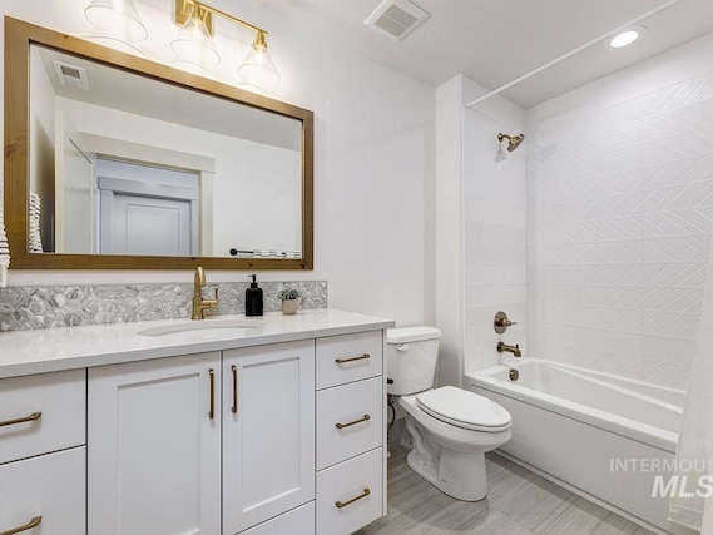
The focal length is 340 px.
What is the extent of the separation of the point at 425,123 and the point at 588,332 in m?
1.80

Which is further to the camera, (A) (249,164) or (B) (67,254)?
(A) (249,164)

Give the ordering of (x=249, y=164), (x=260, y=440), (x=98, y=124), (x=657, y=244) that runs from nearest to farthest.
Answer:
(x=260, y=440), (x=98, y=124), (x=249, y=164), (x=657, y=244)

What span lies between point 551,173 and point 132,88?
2586 mm

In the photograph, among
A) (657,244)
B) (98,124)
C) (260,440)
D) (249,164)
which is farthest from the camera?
(657,244)

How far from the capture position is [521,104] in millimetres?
2599

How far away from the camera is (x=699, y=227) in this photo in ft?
5.99

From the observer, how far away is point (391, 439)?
2.13 metres

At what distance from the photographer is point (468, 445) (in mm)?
1539

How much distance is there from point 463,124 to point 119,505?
2430 mm

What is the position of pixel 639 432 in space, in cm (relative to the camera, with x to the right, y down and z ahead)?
(123, 72, 146)

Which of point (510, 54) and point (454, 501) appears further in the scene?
point (510, 54)

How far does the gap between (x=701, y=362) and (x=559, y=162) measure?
1.68m

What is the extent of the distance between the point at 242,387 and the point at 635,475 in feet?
5.60

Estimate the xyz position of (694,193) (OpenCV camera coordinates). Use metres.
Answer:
(1.87, -0.41, 1.85)

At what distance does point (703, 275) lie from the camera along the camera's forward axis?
1.81 m

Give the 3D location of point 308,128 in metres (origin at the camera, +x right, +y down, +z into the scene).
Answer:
(-0.24, -0.72, 1.77)

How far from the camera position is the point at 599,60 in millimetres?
2047

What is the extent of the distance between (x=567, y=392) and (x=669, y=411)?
55 cm

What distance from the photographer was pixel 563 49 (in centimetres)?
197

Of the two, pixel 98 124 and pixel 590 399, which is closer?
pixel 98 124

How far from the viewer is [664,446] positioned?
1.39m

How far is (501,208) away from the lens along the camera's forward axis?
2.46 m
